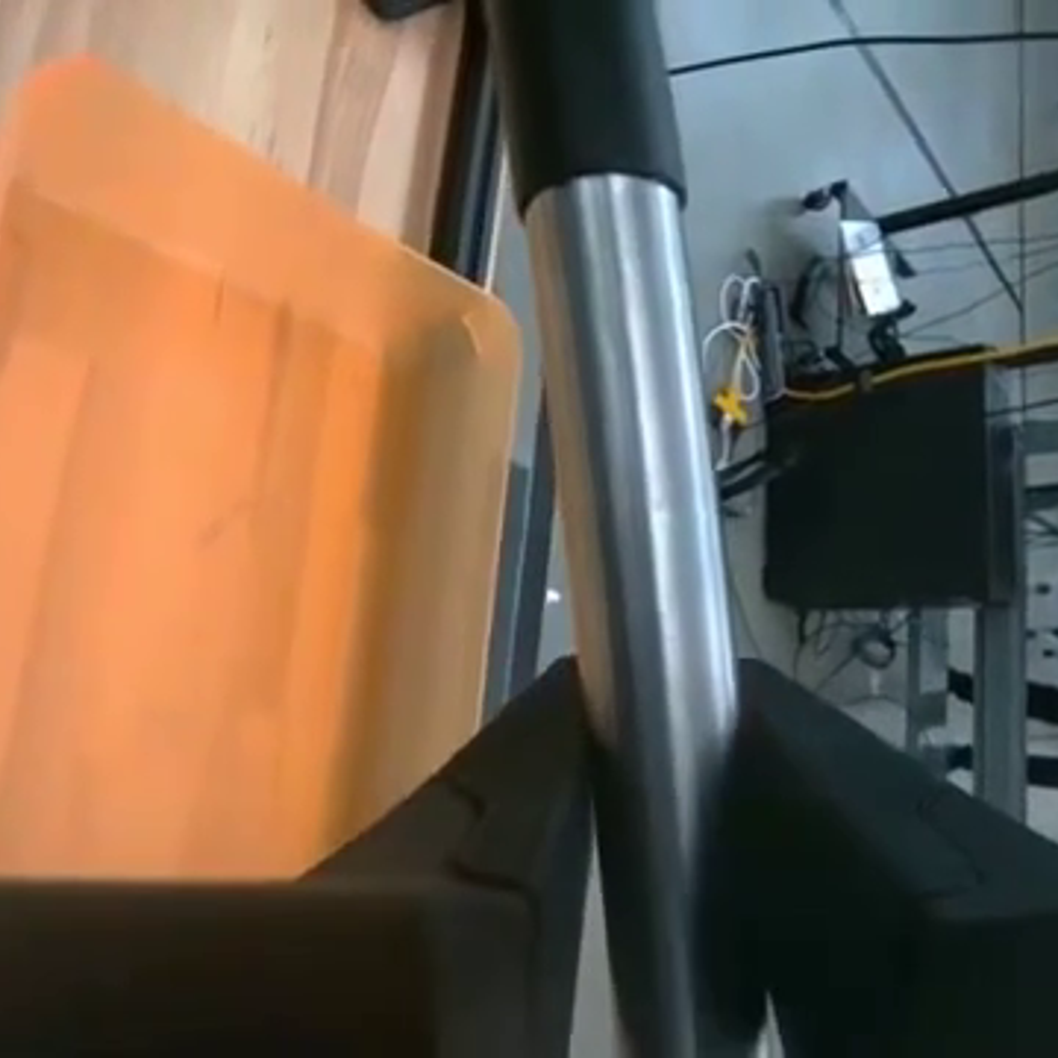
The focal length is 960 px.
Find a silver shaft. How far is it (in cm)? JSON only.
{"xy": [648, 601], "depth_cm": 8.2}
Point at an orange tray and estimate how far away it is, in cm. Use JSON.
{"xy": [154, 686], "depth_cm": 31.7}
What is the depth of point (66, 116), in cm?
26.1
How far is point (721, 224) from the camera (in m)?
2.45
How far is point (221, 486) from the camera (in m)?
0.34
